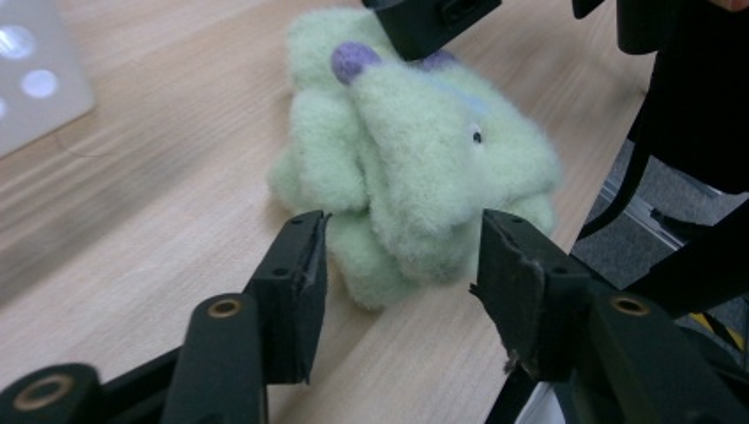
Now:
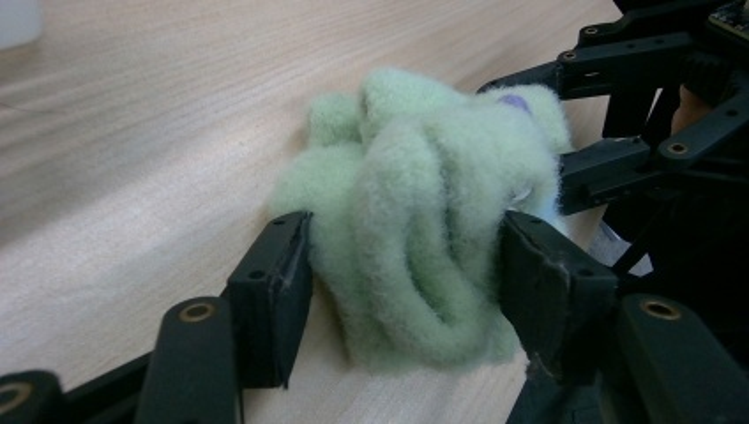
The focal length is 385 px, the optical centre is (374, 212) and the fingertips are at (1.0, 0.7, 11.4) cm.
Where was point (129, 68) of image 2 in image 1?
[157, 112]
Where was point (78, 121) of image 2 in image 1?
[126, 156]
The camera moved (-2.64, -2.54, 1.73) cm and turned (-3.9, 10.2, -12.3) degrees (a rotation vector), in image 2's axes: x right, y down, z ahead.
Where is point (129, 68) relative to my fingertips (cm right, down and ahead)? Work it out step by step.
Match in image 1: (157, 112)
Lens distortion: small
With the camera's turn undone = (157, 112) rotated by (3.9, -10.2, 12.3) degrees = (84, 10)
Shift in y = 10 − 68 = -58 px
Pixels from centre = 10 − 212 = -202 px
Depth = (focal length × move down − pixels from centre × move ahead) ÷ shift = (385 × (-2.54) − (-202) × 1.73) ÷ (-58) = (-977.9 − (-349.46)) ÷ (-58) = -628.44 ÷ (-58) = 10.8 cm
Right of the camera = (x − centre x) × depth ÷ focal length = (129 − 374) × 10.8 ÷ 385 = -6.9 cm
Down from the camera = (y − centre y) × depth ÷ focal length = (68 − 212) × 10.8 ÷ 385 = -4.0 cm
From the fingertips = (right, down, depth) − fingertips = (-6.9, -4.0, 10.8) − (1.0, 0.7, 11.4) = (-7.9, -4.7, -0.6) cm
Between the fingers? no
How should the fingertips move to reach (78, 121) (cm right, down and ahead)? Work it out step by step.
Match in image 1: (126, 156)
Lens distortion: small
With the camera's turn undone = (126, 156) rotated by (3.9, -10.2, 12.3) degrees = (34, 50)
Shift in y = 50 − 121 = -71 px
Pixels from centre = 50 − 212 = -162 px
Depth = (focal length × move down − pixels from centre × move ahead) ÷ shift = (385 × (-2.54) − (-162) × 1.73) ÷ (-71) = (-977.9 − (-280.26)) ÷ (-71) = -697.64 ÷ (-71) = 9.8 cm
Right of the camera ≈ -7.7 cm
Down from the camera ≈ -2.4 cm
From the fingertips = (right, down, depth) − fingertips = (-7.7, -2.4, 9.8) − (1.0, 0.7, 11.4) = (-8.7, -3.1, -1.6) cm
Between the fingers? no
